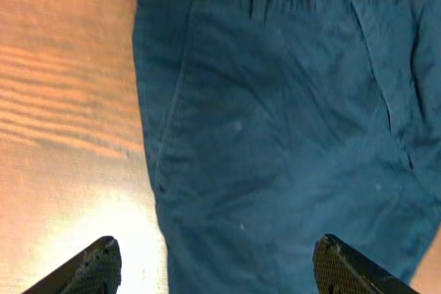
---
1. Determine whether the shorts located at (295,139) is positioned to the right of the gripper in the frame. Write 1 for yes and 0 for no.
1
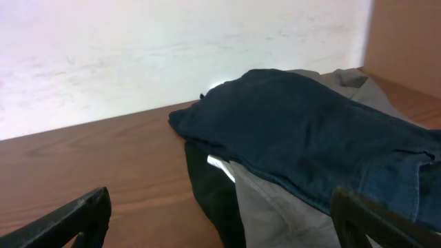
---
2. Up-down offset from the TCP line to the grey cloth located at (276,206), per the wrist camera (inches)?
down 4.5 inches
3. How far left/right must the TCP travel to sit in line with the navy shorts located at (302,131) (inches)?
right 4.7 inches
